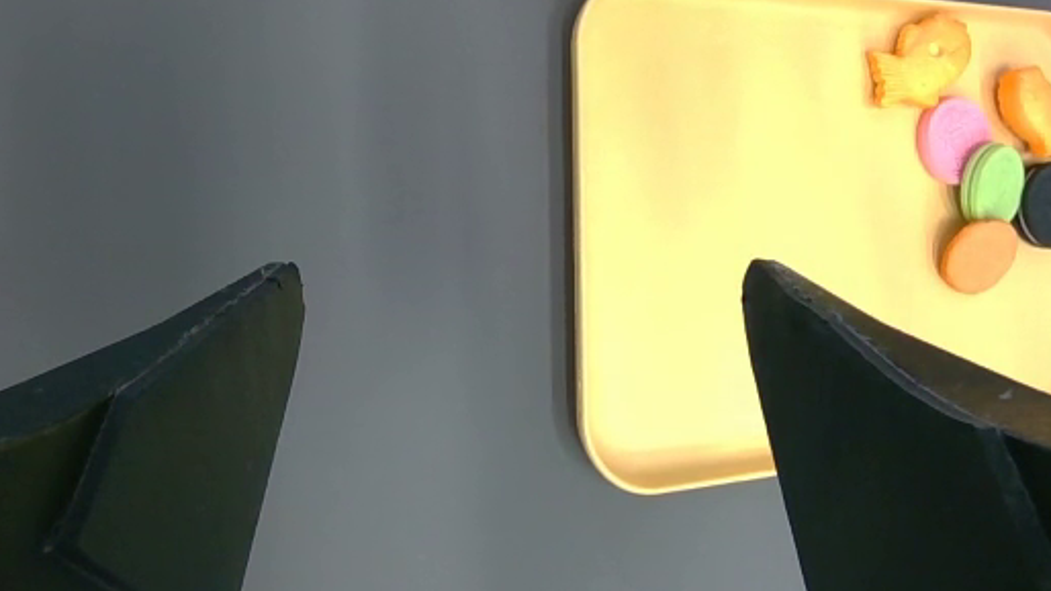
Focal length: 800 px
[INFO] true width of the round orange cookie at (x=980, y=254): 4.3 centimetres
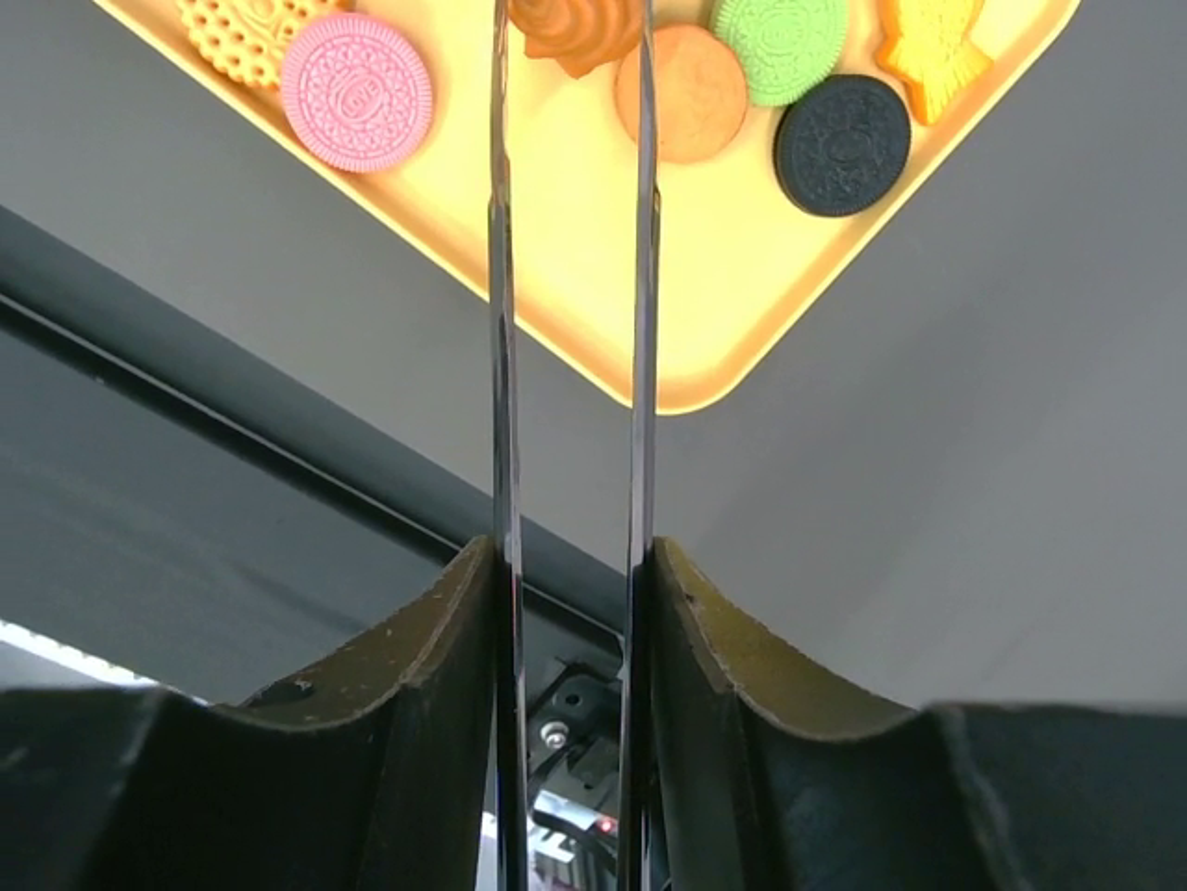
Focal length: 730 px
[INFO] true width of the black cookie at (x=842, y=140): 4.7 centimetres
